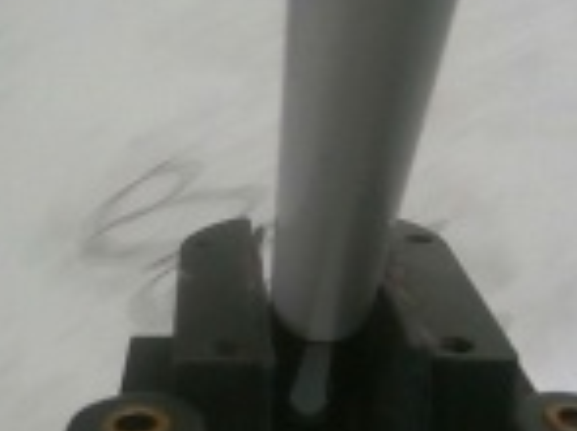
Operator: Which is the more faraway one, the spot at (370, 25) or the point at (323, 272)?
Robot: The point at (323, 272).
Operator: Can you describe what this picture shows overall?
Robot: A smooth grey cylinder stands between the dark jaws of a gripper at the bottom of the view. Behind it is a pale, whitish surface with some faint, dark looping lines on it. The image is rather blurry.
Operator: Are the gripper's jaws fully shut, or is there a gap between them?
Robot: There is a gap between the jaws, with a grey cylinder in it.
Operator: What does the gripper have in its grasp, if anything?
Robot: It appears to be holding a smooth grey cylindrical object.
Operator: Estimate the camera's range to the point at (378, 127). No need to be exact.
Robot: 7 cm.
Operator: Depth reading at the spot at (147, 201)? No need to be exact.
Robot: 24 cm.
